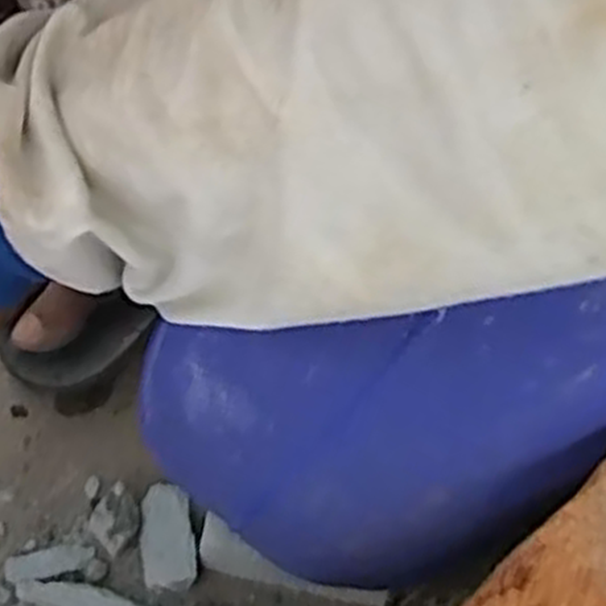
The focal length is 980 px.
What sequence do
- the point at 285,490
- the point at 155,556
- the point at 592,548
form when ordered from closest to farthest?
the point at 592,548
the point at 285,490
the point at 155,556

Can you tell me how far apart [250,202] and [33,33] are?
0.089 m

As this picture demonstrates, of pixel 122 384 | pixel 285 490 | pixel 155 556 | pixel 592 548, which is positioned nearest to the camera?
pixel 592 548

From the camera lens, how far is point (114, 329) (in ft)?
1.771

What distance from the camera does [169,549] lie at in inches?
19.26

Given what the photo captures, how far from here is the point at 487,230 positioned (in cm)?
20.1

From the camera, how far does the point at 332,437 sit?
0.267 meters

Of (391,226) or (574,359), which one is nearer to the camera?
(391,226)

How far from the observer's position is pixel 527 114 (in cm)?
18.5

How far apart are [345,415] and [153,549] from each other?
0.848ft

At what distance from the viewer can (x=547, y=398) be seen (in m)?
0.260

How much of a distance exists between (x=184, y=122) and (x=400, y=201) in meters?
0.059

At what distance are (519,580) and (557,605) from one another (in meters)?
0.010

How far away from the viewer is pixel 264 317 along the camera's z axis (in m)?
0.258

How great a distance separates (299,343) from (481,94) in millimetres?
100

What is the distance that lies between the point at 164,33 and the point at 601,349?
13.8 centimetres

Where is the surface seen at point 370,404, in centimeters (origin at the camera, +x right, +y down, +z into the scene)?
(1.8, 2.7, 26.4)

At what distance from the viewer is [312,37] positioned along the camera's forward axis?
210 mm

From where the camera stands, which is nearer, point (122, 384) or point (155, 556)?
point (155, 556)

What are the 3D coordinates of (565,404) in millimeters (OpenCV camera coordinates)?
(69, 27, 260)

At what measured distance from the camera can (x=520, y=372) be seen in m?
0.257

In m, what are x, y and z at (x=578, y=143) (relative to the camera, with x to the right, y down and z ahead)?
(0.051, -0.030, 0.182)

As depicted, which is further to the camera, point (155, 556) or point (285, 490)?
point (155, 556)
